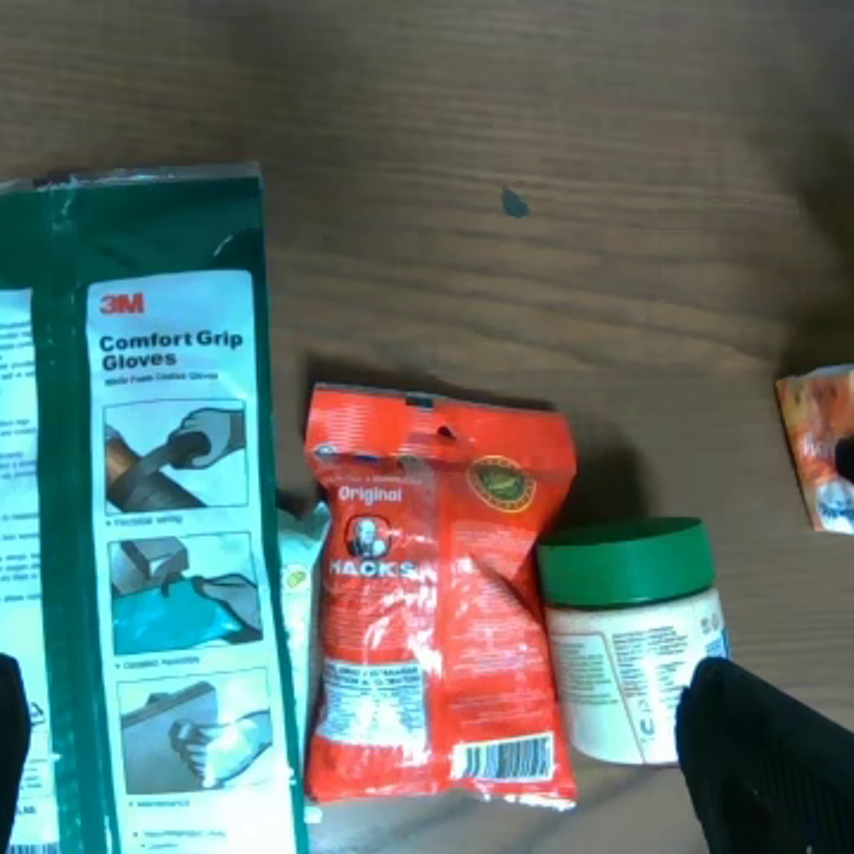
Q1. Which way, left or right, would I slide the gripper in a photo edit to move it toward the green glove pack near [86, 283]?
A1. Left.

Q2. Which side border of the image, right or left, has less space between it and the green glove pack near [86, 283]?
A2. Left.

